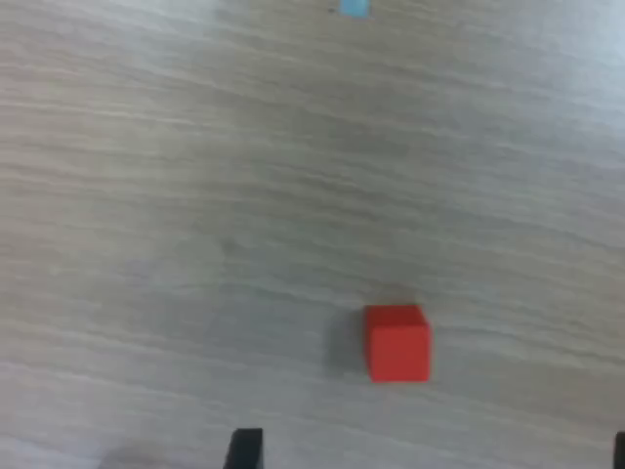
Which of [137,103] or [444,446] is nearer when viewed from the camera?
[137,103]

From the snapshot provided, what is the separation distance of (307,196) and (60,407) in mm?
153

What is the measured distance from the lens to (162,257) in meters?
0.267

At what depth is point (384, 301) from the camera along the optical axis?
275 millimetres

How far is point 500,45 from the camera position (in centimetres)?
24.9

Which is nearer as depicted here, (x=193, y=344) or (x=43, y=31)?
(x=43, y=31)

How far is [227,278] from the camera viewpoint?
27.0 cm

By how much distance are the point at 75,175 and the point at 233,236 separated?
2.82 inches

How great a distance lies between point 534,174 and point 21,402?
255 mm

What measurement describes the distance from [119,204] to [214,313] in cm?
6.4

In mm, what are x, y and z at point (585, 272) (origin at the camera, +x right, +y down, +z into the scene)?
(124, 16, 274)

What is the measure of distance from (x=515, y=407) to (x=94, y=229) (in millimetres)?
213

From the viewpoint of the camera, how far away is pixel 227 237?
0.265 m

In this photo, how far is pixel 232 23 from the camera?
0.801 feet

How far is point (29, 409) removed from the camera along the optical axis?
0.926ft

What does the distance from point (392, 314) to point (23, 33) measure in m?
0.192

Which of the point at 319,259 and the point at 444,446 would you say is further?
the point at 444,446

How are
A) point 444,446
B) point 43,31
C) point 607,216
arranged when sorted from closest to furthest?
point 43,31 < point 607,216 < point 444,446

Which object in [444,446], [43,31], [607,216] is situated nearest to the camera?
[43,31]

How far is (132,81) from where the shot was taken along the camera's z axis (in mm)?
248

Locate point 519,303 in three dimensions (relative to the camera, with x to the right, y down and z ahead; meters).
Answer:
(0.096, 0.031, 0.277)

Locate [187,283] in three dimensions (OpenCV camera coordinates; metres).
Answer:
(-0.056, 0.021, 0.270)

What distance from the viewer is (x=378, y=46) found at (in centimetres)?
24.8
